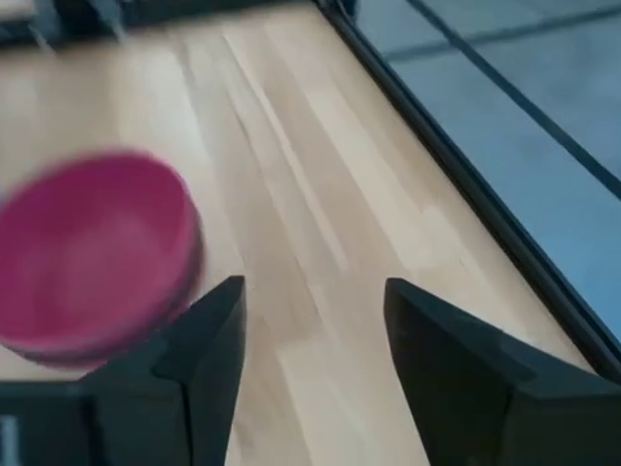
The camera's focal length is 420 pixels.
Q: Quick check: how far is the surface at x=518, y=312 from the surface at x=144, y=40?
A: 59.2 cm
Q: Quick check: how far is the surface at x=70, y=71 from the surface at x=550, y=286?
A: 61.7 cm
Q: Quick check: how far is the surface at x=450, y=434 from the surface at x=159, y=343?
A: 5.4 cm
